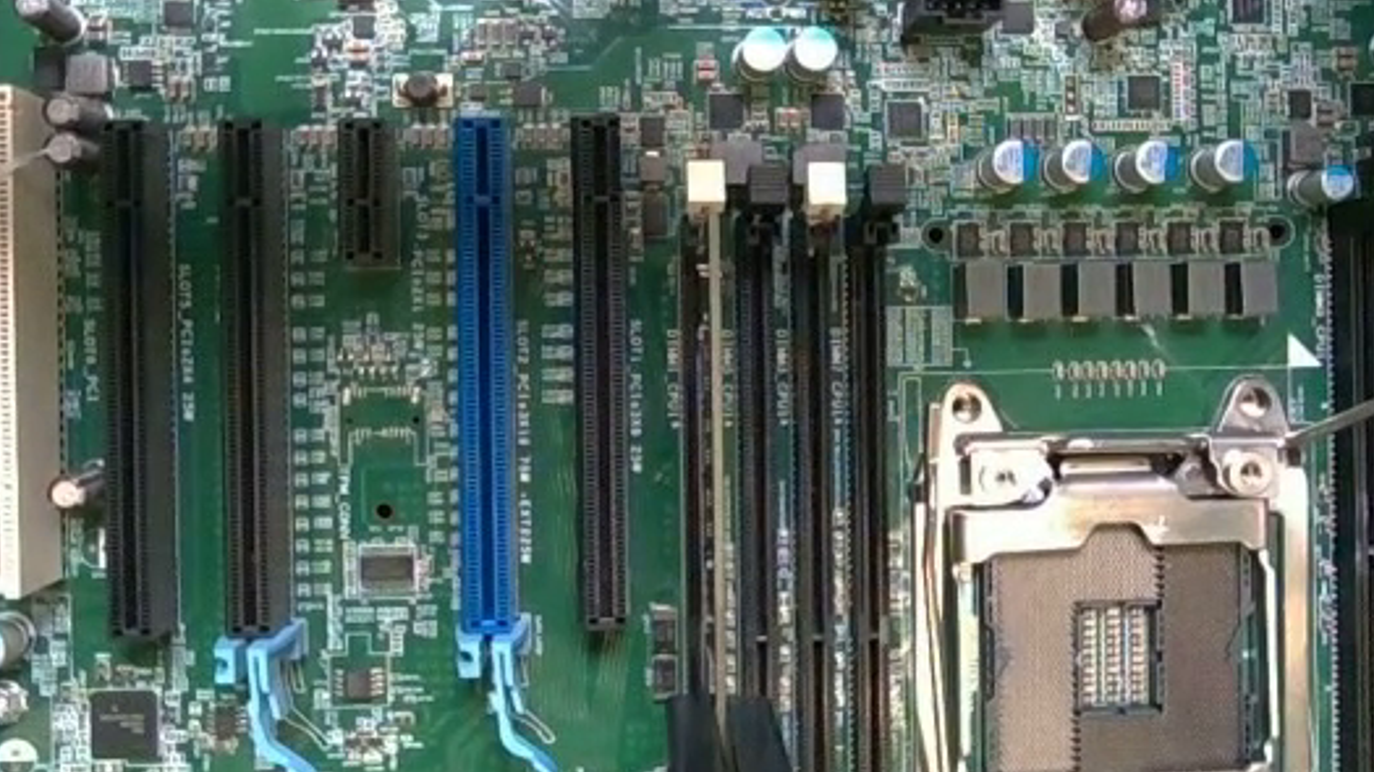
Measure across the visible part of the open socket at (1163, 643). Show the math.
Actual size ≈ 7.7 cm
Opposite edges: (917, 645), (1309, 642)
Size in pixels = √((1309 − 917)² + (645 − 642)²) = 392 px
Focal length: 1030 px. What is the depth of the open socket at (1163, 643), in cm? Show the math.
Depth = focal length × actual size / size in pixels = 1030 × 7.7 / 392 = 20.2 cm
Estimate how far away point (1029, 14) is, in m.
0.194
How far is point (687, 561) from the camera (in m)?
0.189
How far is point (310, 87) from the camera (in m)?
0.187
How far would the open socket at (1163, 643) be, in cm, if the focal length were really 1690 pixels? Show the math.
Depth = focal length × actual size / size in pixels = 1690 × 7.7 / 392 = 33.2 cm
